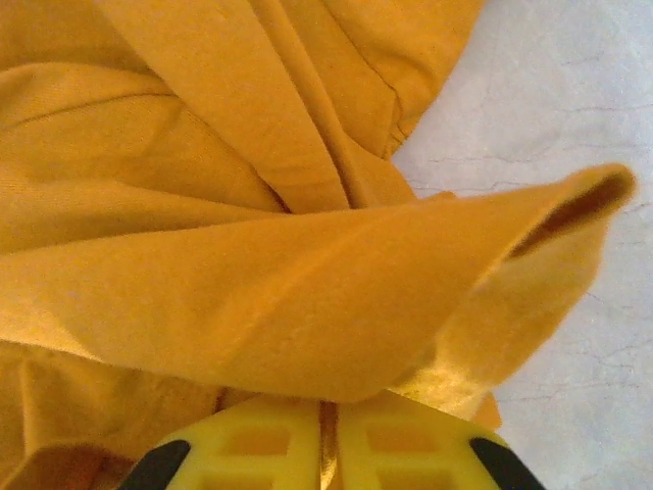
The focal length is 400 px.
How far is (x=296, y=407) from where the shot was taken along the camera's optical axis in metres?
0.074

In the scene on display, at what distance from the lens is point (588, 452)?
0.155 meters

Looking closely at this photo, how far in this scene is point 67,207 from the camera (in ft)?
0.355

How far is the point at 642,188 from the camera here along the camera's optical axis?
142 mm

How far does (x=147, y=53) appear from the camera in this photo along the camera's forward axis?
104mm

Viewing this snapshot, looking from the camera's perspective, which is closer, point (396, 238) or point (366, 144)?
point (396, 238)

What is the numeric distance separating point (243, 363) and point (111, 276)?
3.7cm

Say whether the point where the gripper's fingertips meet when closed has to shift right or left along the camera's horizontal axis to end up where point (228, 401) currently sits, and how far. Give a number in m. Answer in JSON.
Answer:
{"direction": "left", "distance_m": 0.028}

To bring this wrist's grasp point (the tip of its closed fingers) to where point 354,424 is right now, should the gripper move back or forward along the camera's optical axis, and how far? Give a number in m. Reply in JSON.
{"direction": "back", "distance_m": 0.025}

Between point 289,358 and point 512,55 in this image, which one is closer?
point 289,358

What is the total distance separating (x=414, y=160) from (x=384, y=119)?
0.062ft

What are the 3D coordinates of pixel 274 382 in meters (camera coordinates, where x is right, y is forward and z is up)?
(-0.009, 0.076, -0.026)

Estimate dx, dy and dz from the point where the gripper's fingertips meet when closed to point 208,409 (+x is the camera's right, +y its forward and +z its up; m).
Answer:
(-0.034, 0.020, -0.011)

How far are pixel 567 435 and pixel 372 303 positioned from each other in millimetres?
132

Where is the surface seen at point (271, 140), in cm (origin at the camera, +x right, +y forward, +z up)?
(-1.4, 11.0, 2.9)

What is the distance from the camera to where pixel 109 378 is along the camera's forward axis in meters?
0.114

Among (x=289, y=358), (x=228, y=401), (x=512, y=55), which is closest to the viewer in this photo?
(x=289, y=358)

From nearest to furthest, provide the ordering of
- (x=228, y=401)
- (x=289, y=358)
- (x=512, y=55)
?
1. (x=289, y=358)
2. (x=228, y=401)
3. (x=512, y=55)

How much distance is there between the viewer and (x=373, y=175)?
12.5 centimetres

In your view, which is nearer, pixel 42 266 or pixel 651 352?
pixel 42 266

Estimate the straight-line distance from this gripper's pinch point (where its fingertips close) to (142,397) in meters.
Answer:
0.058

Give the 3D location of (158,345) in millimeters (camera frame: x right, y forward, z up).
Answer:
(-34, 84, -21)

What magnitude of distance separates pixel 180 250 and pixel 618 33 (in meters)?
0.158

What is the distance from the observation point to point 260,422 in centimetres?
7.1

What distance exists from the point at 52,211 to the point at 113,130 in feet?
0.094

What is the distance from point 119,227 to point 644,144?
17.5cm

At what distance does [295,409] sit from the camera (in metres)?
0.074
